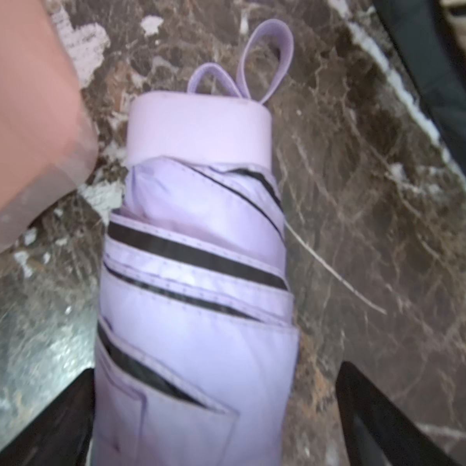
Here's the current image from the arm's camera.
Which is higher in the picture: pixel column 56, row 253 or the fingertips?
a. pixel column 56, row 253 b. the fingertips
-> a. pixel column 56, row 253
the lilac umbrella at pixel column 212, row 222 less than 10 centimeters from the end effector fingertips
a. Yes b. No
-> a. Yes
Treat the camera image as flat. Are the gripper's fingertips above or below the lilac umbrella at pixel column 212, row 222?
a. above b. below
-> b. below
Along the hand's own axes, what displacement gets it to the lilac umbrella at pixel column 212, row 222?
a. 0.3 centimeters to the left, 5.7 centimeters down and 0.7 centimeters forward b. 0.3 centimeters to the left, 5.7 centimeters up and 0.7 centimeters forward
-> b. 0.3 centimeters to the left, 5.7 centimeters up and 0.7 centimeters forward
